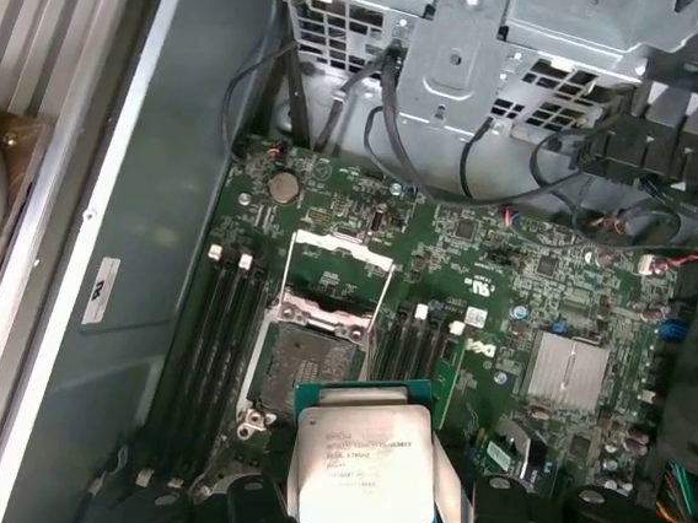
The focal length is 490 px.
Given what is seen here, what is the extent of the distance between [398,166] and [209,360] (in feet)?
0.599

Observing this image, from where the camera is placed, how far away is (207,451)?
1.028ft

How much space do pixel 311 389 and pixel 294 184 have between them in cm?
18.5

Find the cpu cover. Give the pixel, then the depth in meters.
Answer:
(338,273), 0.322 meters

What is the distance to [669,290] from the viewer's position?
0.322 metres

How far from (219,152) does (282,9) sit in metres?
0.112

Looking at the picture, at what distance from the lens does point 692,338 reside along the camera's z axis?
289mm

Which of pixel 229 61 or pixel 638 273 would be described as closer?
pixel 229 61

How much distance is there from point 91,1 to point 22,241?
18.6 cm

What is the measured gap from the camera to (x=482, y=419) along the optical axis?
1.036 feet

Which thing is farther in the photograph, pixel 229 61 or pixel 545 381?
pixel 545 381

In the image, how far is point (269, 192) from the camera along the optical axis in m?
0.321

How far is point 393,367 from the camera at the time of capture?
314 mm

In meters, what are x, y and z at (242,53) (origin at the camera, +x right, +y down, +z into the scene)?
(-0.064, -0.126, 0.292)

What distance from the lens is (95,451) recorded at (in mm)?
264

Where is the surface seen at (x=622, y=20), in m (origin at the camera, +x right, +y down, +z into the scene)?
(0.140, -0.124, 0.249)

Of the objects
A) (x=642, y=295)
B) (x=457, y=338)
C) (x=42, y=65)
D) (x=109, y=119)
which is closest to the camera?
(x=109, y=119)

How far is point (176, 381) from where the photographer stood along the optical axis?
12.42 inches
